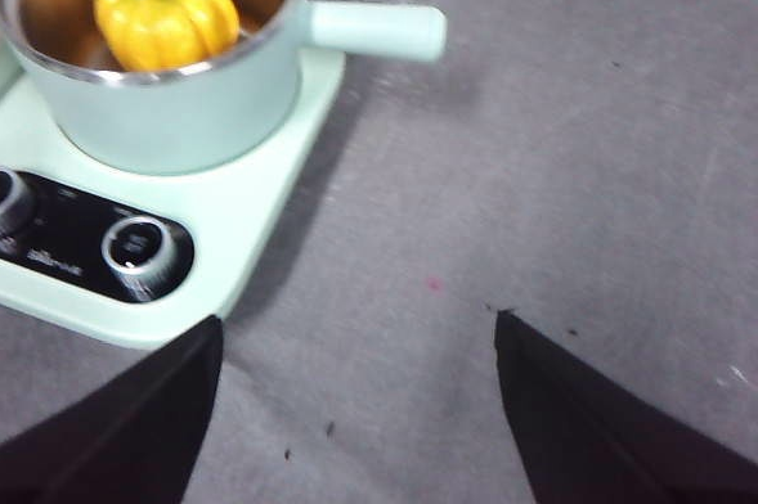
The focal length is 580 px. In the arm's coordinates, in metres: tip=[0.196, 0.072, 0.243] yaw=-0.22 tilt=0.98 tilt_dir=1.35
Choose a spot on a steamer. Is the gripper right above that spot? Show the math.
Steamer: pixel (192, 99)
Spot straight below the gripper: (352, 492)
Offset right in the picture ≈ -0.082 m
Offset up in the picture ≈ 0.156 m
Picture right, in the arm's axes = (cos(yaw), sin(yaw)) = (cos(-0.22), sin(-0.22)) = (0.976, -0.218)
Picture up, in the arm's axes = (-sin(yaw), cos(yaw)) = (0.218, 0.976)
Move = offset right × picture right + offset up × picture up = -0.082 × (0.976, -0.218) + 0.156 × (0.218, 0.976) = (-0.046, 0.170) m
Target = tip + move = (0.196, 0.072) + (-0.046, 0.170) = (0.150, 0.242) m
Distance to move = √((-0.046)² + 0.170²) = 0.176 m
Lined up (within 0.02 m)? 0.176 ≥ 0.02, so no
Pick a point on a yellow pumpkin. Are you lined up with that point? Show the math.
Yellow pumpkin: pixel (165, 10)
Spot straight below the gripper: (352, 492)
Offset right in the picture ≈ -0.110 m
Offset up in the picture ≈ 0.231 m
Picture right, in the arm's axes = (cos(yaw), sin(yaw)) = (cos(-0.22), sin(-0.22)) = (0.976, -0.218)
Picture up, in the arm's axes = (-sin(yaw), cos(yaw)) = (0.218, 0.976)
Move = offset right × picture right + offset up × picture up = -0.110 × (0.976, -0.218) + 0.231 × (0.218, 0.976) = (-0.057, 0.249) m
Target = tip + move = (0.196, 0.072) + (-0.057, 0.249) = (0.139, 0.321) m
Distance to move = √((-0.057)² + 0.249²) = 0.255 m
Lined up (within 0.02 m)? 0.255 ≥ 0.02, so no
